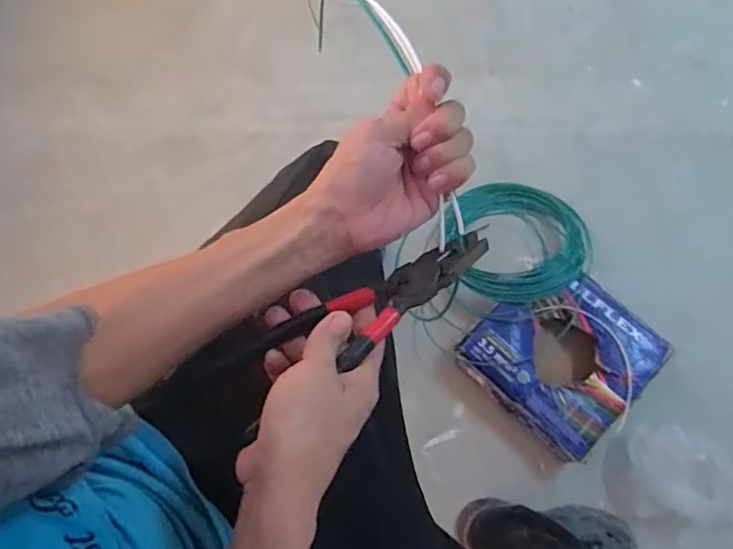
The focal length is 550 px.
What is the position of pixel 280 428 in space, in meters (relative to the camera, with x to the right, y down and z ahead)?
(-0.049, 0.087, 0.312)

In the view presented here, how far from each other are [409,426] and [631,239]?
2.010 feet

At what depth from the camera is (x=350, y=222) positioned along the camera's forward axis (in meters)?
0.376

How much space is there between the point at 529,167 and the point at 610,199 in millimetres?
183

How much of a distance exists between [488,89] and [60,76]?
102.1 cm

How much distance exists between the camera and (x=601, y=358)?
0.975 m

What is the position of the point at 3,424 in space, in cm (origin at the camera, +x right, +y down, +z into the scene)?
(-16.8, 6.9, 25.5)

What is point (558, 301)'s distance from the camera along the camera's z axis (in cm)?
100.7

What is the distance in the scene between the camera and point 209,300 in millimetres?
366

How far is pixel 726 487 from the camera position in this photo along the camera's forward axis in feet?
3.128

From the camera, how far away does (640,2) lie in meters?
1.391

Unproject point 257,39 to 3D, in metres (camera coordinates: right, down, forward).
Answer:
(-0.267, -0.575, 1.350)

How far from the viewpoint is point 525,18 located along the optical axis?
134.1 centimetres

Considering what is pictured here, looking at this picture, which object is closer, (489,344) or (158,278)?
(158,278)

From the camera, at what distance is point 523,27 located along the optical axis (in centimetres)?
132.7

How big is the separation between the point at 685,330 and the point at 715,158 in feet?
1.319

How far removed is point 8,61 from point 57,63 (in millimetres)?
149

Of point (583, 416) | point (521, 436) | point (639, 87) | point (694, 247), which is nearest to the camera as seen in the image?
point (583, 416)

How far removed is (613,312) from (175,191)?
0.945m

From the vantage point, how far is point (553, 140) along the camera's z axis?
48.25 inches

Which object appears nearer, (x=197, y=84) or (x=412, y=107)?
(x=412, y=107)

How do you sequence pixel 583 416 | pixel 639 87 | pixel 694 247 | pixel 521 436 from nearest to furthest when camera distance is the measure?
pixel 583 416 → pixel 521 436 → pixel 694 247 → pixel 639 87

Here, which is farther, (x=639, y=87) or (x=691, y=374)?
(x=639, y=87)
